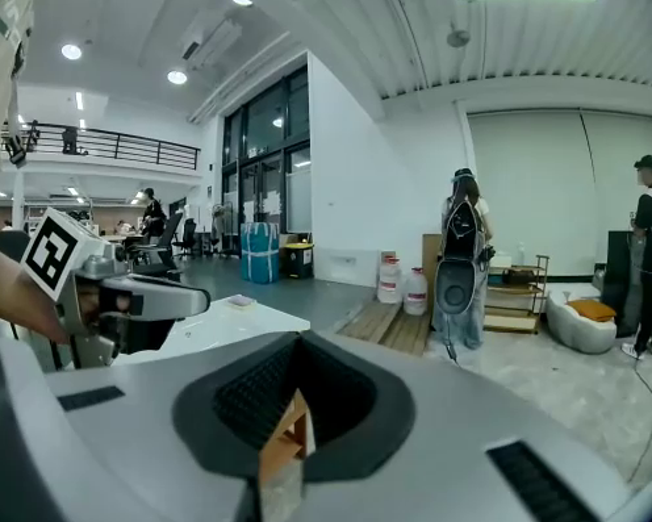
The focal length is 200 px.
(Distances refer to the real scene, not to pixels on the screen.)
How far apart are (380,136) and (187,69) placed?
18.155 ft

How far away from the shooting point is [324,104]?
2840mm

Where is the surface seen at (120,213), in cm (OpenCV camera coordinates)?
(-836.2, -168.0, 540.7)

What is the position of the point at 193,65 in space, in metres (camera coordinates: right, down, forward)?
(-3.324, -5.064, 2.939)

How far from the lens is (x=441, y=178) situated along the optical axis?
7.434 ft

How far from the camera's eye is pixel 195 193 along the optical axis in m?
5.620

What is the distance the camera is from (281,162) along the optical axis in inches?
152.24

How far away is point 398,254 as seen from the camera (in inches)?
106.72

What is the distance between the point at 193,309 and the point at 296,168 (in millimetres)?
4213

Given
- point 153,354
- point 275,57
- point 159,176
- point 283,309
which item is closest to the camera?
point 153,354

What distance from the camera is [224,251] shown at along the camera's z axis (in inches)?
202.99

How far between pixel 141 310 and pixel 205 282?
3190mm

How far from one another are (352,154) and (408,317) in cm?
239.1

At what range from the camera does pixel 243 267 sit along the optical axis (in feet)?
9.825

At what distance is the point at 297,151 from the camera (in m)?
3.786

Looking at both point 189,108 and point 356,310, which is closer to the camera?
point 356,310

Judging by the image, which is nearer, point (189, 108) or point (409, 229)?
point (409, 229)

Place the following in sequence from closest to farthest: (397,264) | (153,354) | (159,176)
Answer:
1. (153,354)
2. (397,264)
3. (159,176)

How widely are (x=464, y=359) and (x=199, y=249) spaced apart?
6.455 m

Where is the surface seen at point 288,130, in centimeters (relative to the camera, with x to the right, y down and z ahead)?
(-78.1, -289.5, 377.9)

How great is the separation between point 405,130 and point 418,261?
1790 mm

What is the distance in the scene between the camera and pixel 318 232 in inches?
130.68

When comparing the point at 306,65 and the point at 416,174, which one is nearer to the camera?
the point at 416,174
